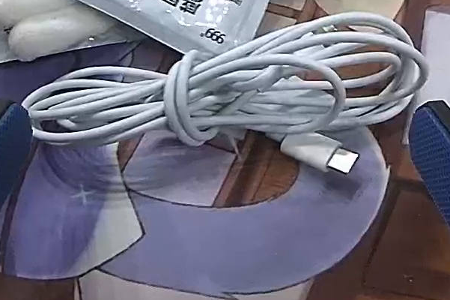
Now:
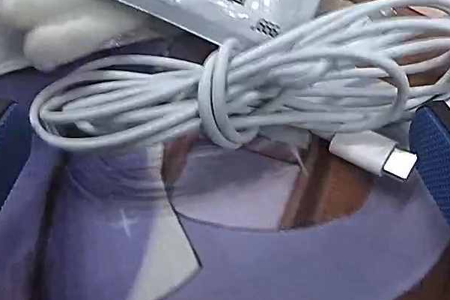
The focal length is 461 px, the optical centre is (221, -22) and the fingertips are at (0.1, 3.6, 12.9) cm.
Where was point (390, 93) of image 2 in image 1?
[331, 102]
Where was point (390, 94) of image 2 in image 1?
[331, 104]
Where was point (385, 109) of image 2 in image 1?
[326, 114]
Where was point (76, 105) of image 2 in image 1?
[60, 105]
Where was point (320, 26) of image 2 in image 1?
[270, 40]
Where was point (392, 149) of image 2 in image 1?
[336, 149]
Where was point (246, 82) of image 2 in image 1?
[204, 85]
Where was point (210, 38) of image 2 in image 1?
[169, 43]
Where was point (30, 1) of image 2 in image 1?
[17, 1]
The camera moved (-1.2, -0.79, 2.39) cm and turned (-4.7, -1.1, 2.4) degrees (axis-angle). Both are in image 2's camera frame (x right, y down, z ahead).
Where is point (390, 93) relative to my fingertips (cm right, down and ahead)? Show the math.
Match in image 1: (331, 102)
Lens distortion: too large to triangulate
Depth by eye ~ 11.4 cm
Right of the camera ~ 4.5 cm
Down from the camera ~ 3.1 cm
From the fingertips = (right, down, depth) - fingertips = (4.5, 3.1, 11.4) - (0.1, 3.6, 12.9) = (4.4, -0.5, -1.5) cm
Would the fingertips close on that exact spot? maybe
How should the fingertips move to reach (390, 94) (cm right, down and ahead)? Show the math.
Match in image 1: (331, 104)
Lens distortion: too large to triangulate
Depth by eye ~ 11.4 cm
Right of the camera ~ 4.5 cm
Down from the camera ~ 3.1 cm
From the fingertips = (right, down, depth) - fingertips = (4.5, 3.1, 11.4) - (0.1, 3.6, 12.9) = (4.4, -0.5, -1.5) cm
Would the fingertips close on that exact spot? maybe
